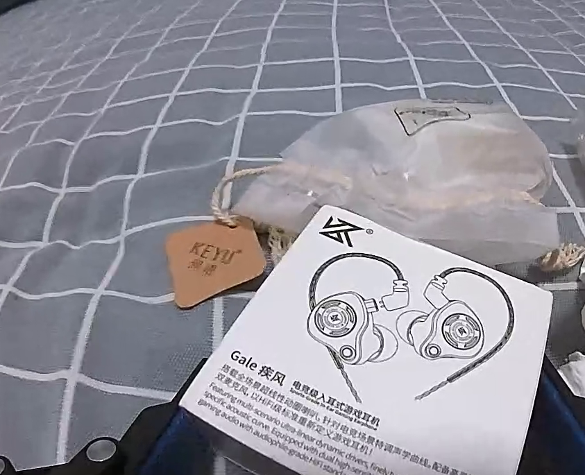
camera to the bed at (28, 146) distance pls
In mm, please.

roughly 230 mm

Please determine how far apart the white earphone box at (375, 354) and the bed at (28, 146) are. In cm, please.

roughly 25.0 cm

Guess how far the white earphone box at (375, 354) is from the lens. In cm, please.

roughly 9.0 cm

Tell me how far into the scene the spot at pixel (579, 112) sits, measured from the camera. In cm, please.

roughly 20.9 cm

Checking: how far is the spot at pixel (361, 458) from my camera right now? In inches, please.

roughly 3.0 in

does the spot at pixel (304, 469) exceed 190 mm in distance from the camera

no

